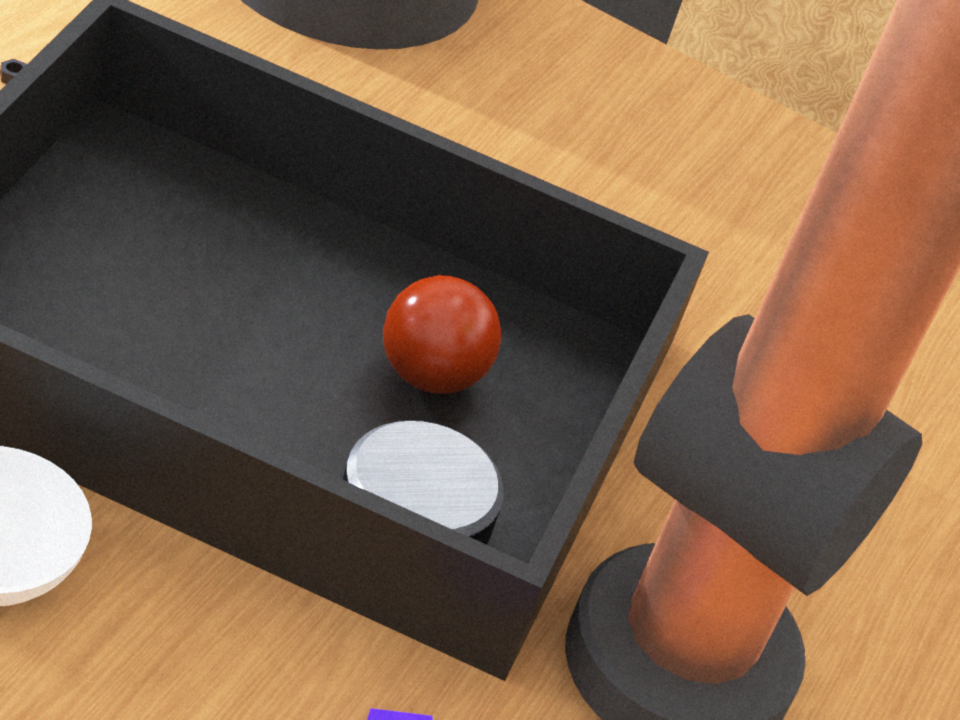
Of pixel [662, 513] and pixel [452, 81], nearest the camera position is pixel [662, 513].
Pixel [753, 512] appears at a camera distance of 1.03 metres.
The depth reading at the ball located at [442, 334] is 1.23 metres.
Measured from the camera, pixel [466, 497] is 1.18 metres away.
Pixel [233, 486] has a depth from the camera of 1.13 metres.
